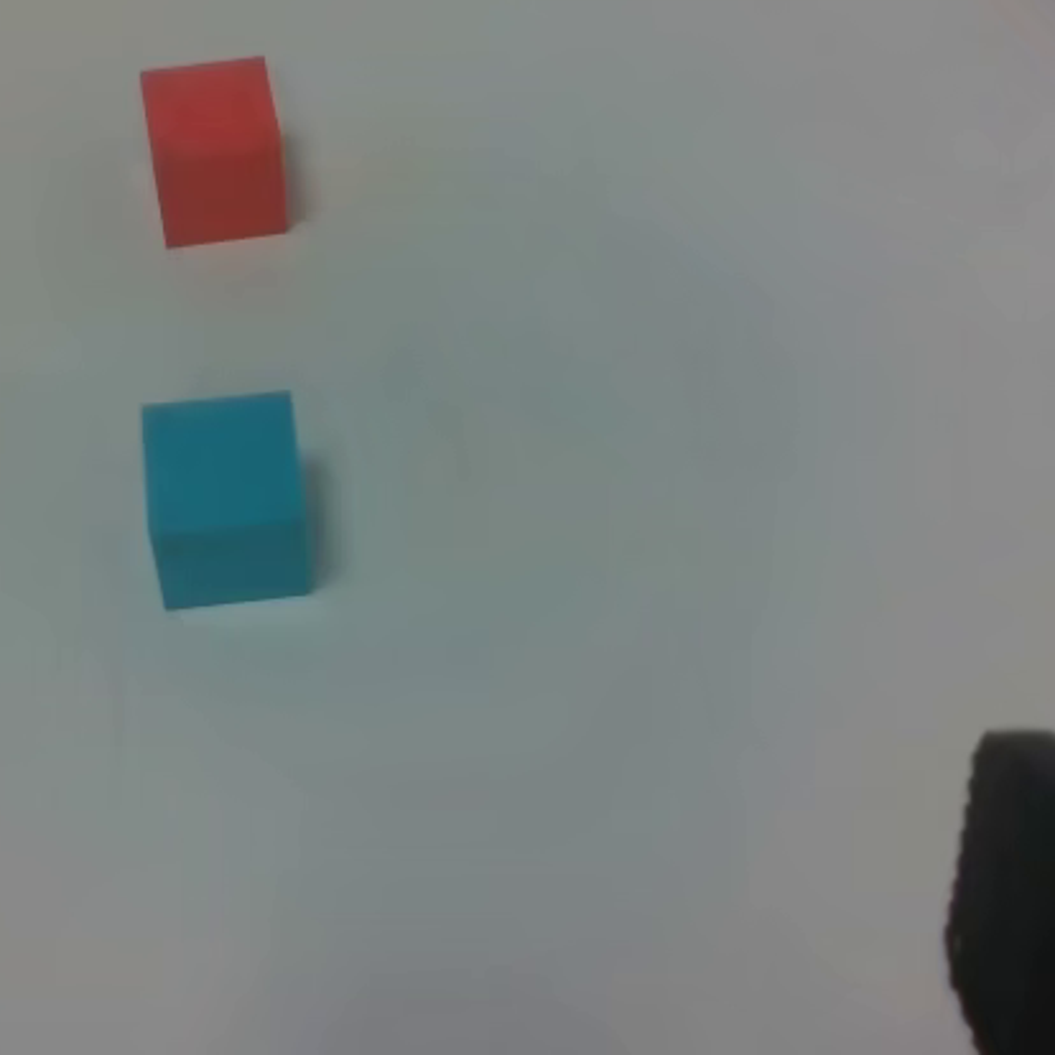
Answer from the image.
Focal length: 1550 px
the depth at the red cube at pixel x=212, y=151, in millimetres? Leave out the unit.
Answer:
482
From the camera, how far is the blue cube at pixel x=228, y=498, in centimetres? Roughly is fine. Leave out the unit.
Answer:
40
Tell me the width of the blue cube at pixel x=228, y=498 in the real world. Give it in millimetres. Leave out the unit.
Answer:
41
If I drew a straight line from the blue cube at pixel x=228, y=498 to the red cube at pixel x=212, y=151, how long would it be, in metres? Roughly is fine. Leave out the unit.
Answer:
0.14
